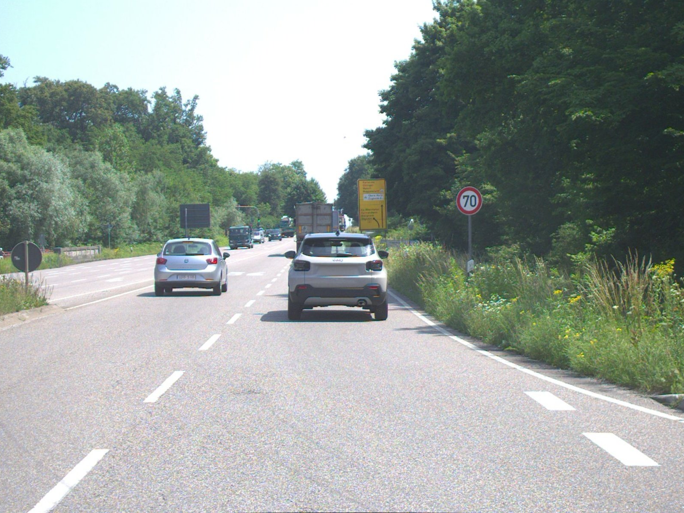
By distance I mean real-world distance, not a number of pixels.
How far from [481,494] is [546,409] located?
4425mm

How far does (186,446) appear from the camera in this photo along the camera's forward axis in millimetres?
10769

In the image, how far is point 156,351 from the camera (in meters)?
19.2

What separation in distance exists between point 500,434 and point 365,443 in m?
1.16

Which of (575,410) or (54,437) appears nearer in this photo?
(54,437)

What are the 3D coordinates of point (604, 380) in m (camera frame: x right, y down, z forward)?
(2.81, 1.32, 15.69)

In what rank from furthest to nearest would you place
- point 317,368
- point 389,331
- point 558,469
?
point 389,331, point 317,368, point 558,469

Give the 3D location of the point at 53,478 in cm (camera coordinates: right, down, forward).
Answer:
(-182, 139, 925)

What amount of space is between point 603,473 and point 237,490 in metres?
2.46

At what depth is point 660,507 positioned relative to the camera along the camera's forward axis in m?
8.39

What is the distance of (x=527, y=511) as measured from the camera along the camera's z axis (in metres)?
8.34

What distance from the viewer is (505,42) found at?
34.6 meters

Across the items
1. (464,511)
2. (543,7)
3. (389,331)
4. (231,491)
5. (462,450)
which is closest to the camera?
(464,511)

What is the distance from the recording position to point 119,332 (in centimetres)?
2277

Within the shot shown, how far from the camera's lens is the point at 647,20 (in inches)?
1249

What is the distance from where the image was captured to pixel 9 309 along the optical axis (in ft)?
79.6

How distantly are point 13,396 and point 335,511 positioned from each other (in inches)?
247

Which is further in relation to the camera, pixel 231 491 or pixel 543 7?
pixel 543 7

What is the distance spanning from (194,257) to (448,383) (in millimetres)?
20723

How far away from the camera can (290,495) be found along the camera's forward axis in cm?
873

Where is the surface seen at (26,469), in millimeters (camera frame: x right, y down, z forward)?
(-2052, 1378, 9532)

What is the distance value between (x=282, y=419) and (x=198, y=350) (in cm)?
712

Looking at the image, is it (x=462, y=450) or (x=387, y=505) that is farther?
(x=462, y=450)
